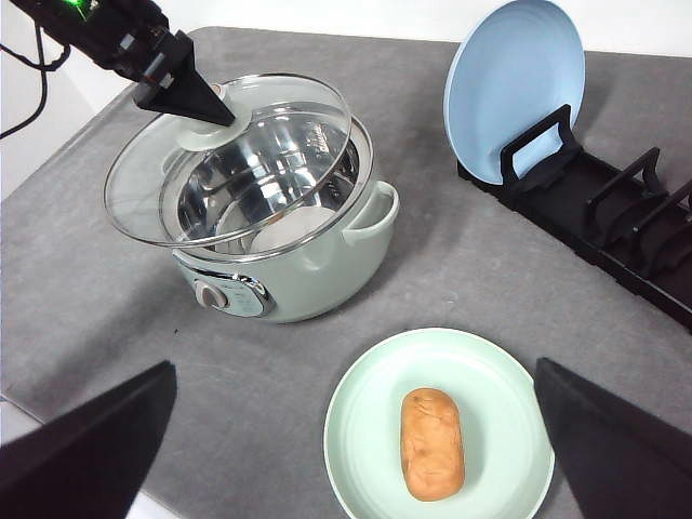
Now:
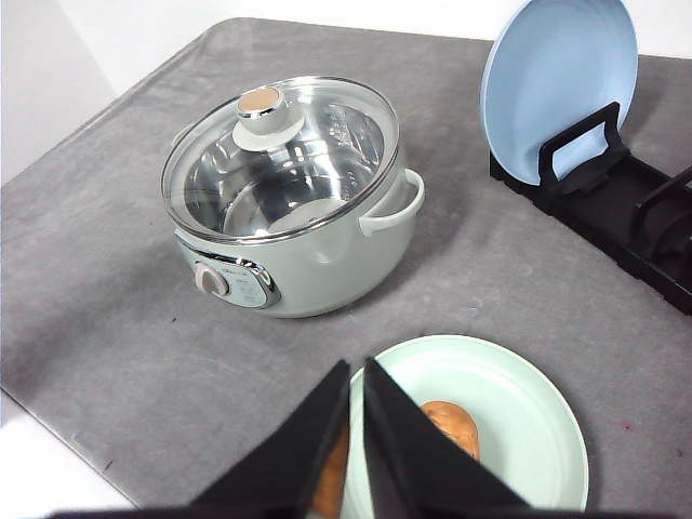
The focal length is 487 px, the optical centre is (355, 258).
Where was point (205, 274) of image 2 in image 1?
[205, 290]
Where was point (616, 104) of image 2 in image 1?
[568, 106]
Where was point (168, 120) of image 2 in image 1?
hidden
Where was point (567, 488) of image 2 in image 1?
[538, 454]
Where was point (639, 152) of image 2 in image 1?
[591, 147]
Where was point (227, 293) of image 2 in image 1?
[226, 305]
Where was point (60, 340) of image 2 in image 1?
[68, 357]
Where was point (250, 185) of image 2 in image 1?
[236, 200]
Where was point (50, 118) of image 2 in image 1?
[24, 133]
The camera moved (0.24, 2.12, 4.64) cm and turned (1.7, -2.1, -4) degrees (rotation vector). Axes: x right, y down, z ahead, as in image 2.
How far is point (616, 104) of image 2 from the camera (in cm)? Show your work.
In image 1: (568, 106)
Lens distortion: small
Without the rotation = (568, 106) rotated by (-1.7, 2.1, 4) degrees = (597, 135)
Disparity in y = 135 - 104 = 31 px
Pixels from centre = 135 - 258 = -123 px
Depth = (focal length × move down - pixels from centre × move ahead) / disparity = (487 × 2.12 - (-123) × 4.64) / 31 = (1032.44 - (-570.72)) / 31 = 1603.16 / 31 = 51.7 cm
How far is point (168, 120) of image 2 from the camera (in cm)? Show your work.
In image 1: hidden, so can't triangulate
Estimated depth ≈ 83.1 cm
